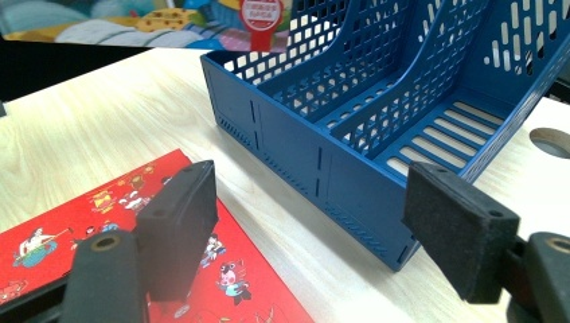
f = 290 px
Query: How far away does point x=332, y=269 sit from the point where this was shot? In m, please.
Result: Close to 0.227 m.
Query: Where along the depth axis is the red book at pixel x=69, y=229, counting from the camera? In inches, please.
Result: Around 8.8 in.
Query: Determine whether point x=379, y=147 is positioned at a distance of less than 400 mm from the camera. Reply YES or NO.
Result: YES
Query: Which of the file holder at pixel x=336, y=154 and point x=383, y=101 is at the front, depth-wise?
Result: Looks like the file holder at pixel x=336, y=154.
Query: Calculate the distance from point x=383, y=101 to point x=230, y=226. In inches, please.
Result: My estimate is 6.3 in.
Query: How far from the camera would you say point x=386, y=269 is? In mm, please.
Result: Estimated at 225 mm.
